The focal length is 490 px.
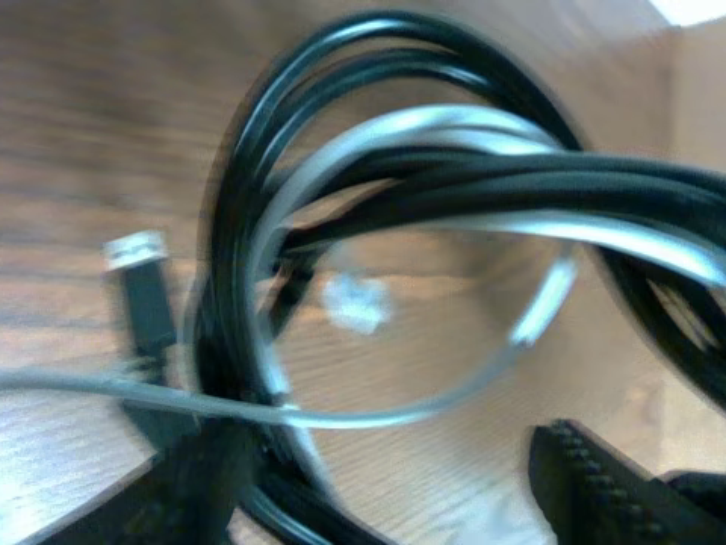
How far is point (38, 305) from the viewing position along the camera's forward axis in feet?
0.603

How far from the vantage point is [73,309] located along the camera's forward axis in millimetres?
191

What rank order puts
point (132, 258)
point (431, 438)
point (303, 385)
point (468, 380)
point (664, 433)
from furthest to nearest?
point (664, 433)
point (468, 380)
point (431, 438)
point (303, 385)
point (132, 258)

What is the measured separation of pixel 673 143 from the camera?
69.8 cm

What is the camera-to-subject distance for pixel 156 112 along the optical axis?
20.7cm

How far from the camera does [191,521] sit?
0.075 metres

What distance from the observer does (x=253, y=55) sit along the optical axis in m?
0.236

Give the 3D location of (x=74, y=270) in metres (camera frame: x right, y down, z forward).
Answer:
(-0.108, -0.001, 0.191)

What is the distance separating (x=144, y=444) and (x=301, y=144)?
157mm

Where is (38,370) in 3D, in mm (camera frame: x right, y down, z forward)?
(-118, 35, 185)

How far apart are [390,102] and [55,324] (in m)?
0.212

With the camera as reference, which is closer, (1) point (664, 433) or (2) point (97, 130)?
(2) point (97, 130)

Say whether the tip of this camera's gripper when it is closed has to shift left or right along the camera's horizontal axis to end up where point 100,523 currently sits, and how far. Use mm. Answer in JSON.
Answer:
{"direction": "left", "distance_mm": 36}

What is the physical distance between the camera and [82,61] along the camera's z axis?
189 mm

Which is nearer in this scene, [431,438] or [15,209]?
[15,209]

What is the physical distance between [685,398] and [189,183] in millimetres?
783

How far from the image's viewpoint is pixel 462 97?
1.140ft

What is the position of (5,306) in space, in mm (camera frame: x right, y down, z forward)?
(-124, 12, 177)

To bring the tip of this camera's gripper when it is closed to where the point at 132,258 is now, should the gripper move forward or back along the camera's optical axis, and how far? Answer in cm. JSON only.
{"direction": "forward", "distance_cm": 10.9}

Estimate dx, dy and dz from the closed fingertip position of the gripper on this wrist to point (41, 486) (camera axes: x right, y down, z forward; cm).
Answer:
(-12.3, 4.5, 9.2)

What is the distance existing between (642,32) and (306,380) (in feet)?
2.019

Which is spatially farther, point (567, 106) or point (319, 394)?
point (567, 106)

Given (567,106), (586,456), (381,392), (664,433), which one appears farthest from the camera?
(664,433)

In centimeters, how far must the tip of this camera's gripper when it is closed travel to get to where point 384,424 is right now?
22.1

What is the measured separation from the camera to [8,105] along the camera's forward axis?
17.5cm

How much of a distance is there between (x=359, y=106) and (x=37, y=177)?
16.5 cm

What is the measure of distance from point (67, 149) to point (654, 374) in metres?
0.774
